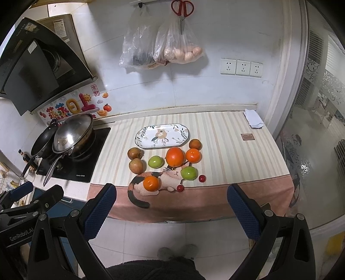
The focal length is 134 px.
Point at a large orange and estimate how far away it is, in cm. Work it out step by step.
Pixel: (175, 157)
Edge pixels: (173, 147), (176, 167)
Size in the image = √((176 − 173)² + (167 − 147)²) = 20 px
Physical size ≈ 8.3 cm
Distance from the camera = focal length × physical size ÷ size in the image = 134 × 8.3 ÷ 20 = 55.6 cm
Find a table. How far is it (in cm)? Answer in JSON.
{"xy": [269, 151], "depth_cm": 54.6}
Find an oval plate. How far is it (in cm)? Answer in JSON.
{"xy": [149, 134], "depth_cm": 70.2}
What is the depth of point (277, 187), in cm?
42.4
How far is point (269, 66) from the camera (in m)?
0.504
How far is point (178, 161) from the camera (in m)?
0.534
